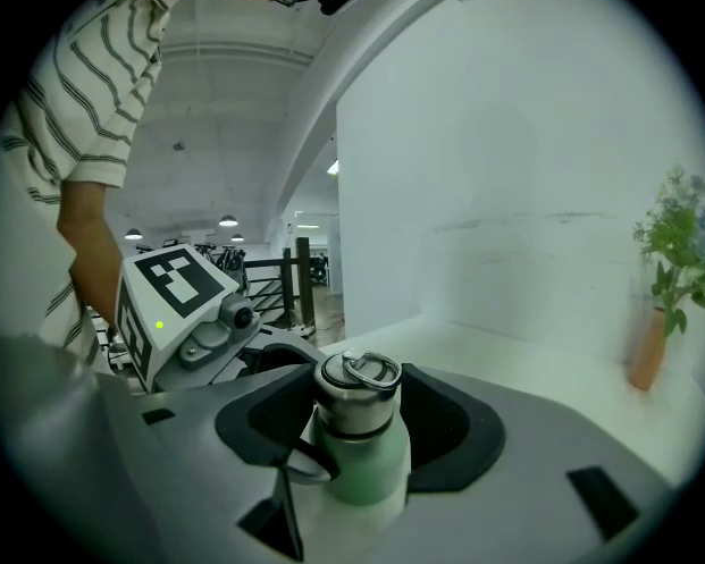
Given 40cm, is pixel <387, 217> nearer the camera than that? no
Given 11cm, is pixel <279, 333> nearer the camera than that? no
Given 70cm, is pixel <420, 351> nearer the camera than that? yes
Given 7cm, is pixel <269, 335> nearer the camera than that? no
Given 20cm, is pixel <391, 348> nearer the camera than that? no
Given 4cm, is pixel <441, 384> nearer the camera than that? no
